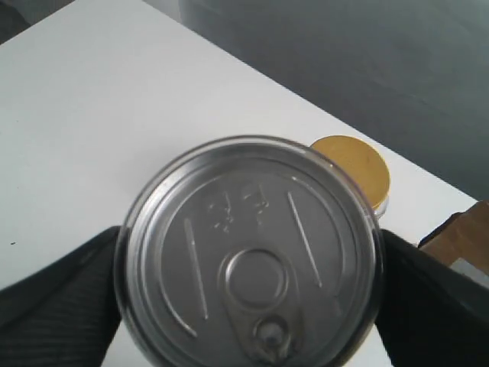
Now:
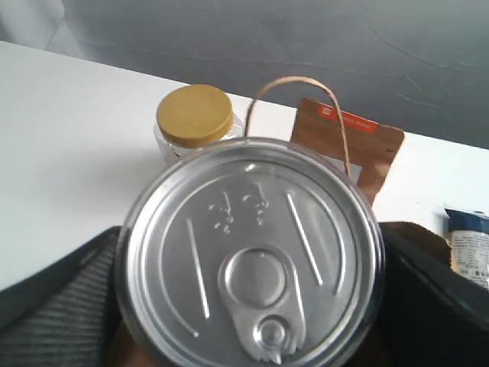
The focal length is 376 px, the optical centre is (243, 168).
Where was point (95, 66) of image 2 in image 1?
[206, 49]
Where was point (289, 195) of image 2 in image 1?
moved
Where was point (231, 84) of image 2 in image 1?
[327, 94]
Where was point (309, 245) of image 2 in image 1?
moved
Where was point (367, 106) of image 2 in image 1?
[470, 164]
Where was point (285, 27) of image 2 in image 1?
[419, 60]
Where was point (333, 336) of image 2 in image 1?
moved
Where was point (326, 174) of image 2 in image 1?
moved
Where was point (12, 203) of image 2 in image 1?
[99, 189]
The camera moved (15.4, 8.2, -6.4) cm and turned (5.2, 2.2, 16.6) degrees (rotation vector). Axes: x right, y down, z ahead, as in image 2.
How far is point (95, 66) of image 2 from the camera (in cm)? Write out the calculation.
Match in image 1: (206, 49)
Lens distortion: small
Corrected for the turn = (206, 49) rotated by (-5.2, -2.2, -16.6) degrees = (165, 102)
Parallax in x = 165 - 95 = 70 px
Pixels from centre = 165 - 243 = -78 px
Depth = (focal length * move right - pixels from centre * move ahead) / parallax = (376 * 15.4 - (-78) * (-6.4)) / 70 = (5790.4 - 499.2) / 70 = 5291.2 / 70 = 75.6 cm
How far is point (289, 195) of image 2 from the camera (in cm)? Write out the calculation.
Match in image 1: it moved, so can't triangulate
Depth by eye: about 11.0 cm
